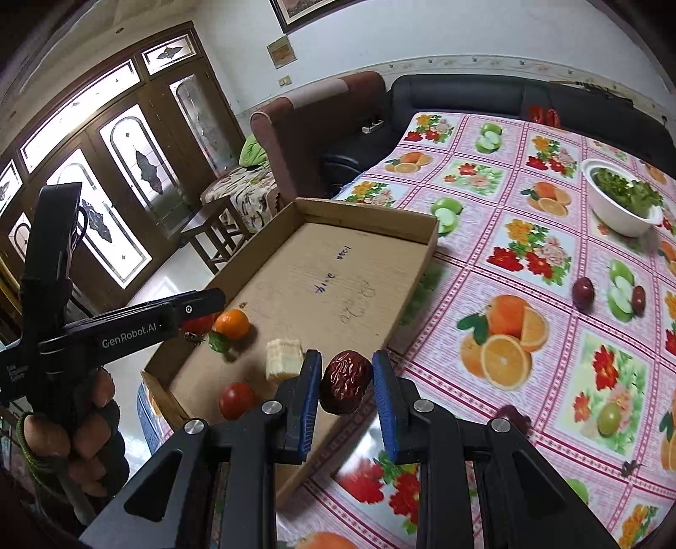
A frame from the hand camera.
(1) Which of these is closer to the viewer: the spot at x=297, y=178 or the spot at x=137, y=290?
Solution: The spot at x=297, y=178
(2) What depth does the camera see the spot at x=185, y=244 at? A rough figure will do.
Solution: 2.5 m
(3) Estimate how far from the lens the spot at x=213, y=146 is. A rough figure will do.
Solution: 2.4 m
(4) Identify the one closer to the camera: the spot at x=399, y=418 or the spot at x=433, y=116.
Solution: The spot at x=399, y=418
